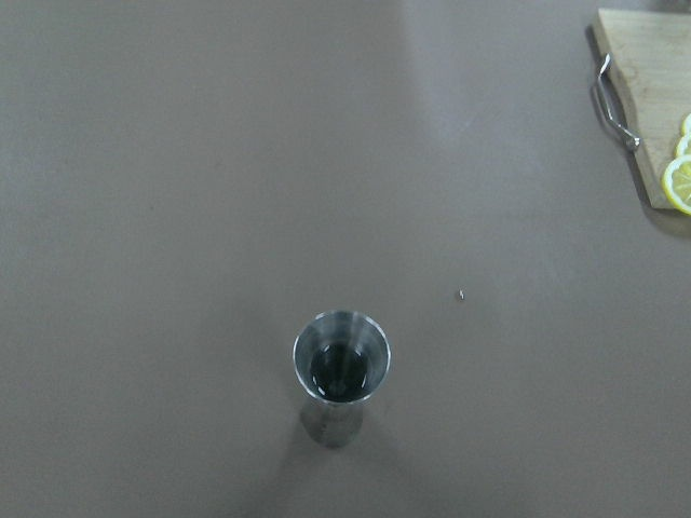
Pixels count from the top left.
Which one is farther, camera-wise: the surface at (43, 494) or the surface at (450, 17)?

The surface at (450, 17)

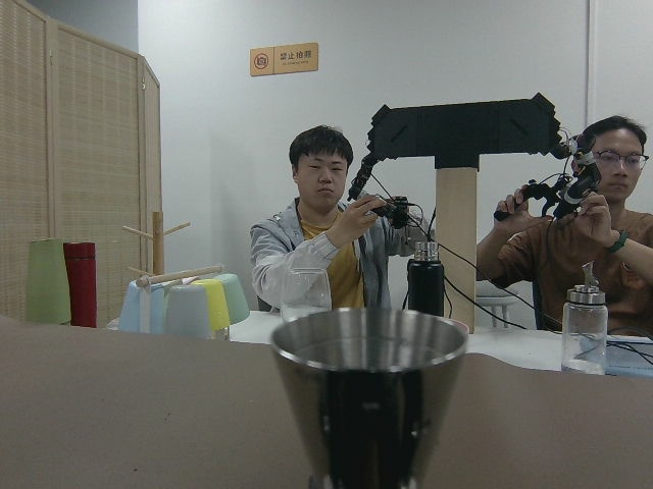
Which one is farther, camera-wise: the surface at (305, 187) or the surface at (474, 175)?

The surface at (305, 187)

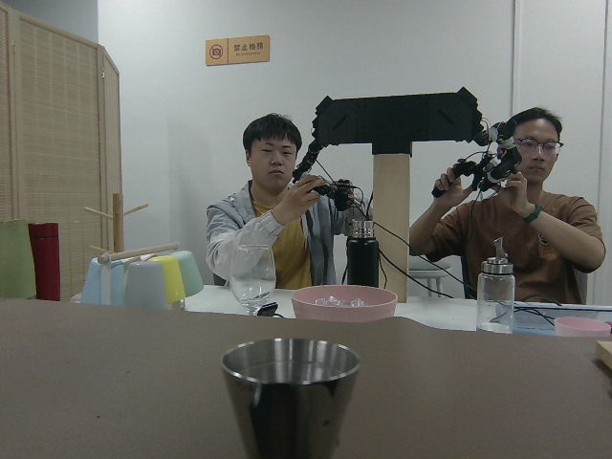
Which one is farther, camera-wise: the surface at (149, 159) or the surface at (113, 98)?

The surface at (149, 159)

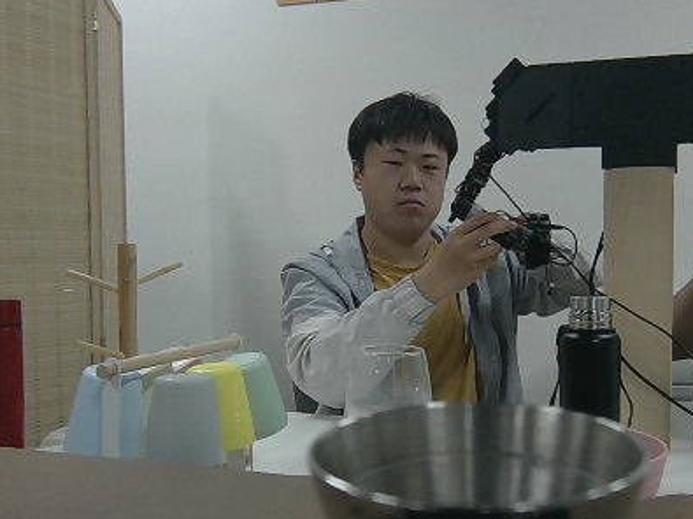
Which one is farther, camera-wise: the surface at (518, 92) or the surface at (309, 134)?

The surface at (309, 134)

